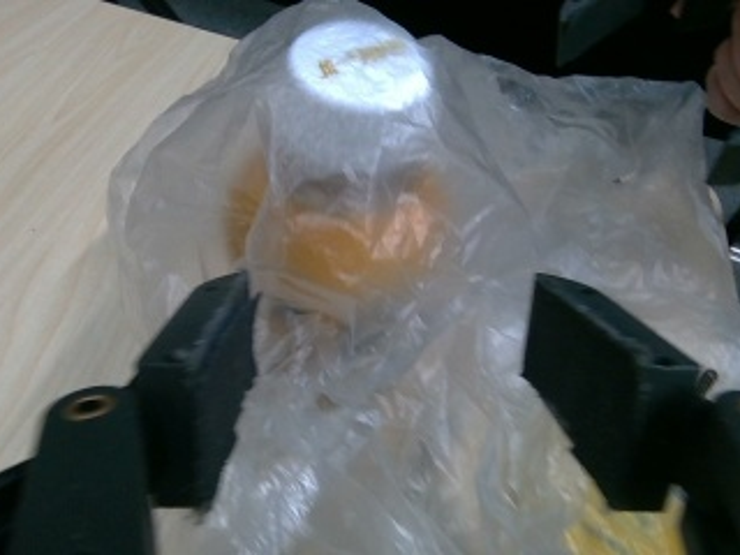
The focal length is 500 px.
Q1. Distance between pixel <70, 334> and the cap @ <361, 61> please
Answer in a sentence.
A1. The segment joining pixel <70, 334> and the cap @ <361, 61> has a length of 0.201 metres.

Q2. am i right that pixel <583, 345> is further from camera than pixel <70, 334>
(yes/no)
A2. no

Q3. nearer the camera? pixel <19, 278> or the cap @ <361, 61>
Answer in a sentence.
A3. Of the two, pixel <19, 278> and the cap @ <361, 61>, the one nearest the camera is the cap @ <361, 61>.

